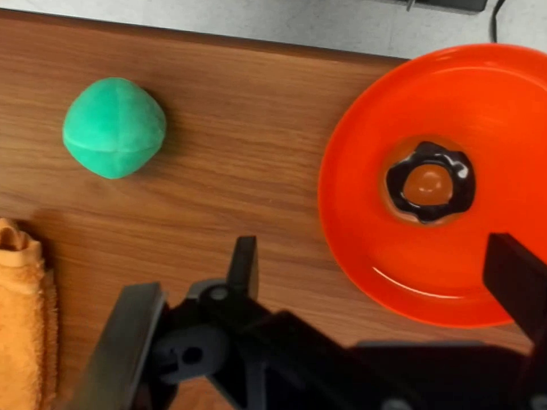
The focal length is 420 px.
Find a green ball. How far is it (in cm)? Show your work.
Location: (115, 128)
Edge pixels: (79, 162), (148, 94)
Size in the image = √((148 − 79)² + (162 − 94)²) = 97 px
Physical size ≈ 6.1 cm
Depth = focal length × physical size ÷ size in the image = 420 × 6.1 ÷ 97 = 26.4 cm
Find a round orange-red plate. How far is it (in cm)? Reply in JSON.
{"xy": [546, 177], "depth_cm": 26.5}
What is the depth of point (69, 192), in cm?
33.1
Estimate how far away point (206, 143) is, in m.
0.30
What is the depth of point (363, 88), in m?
0.27
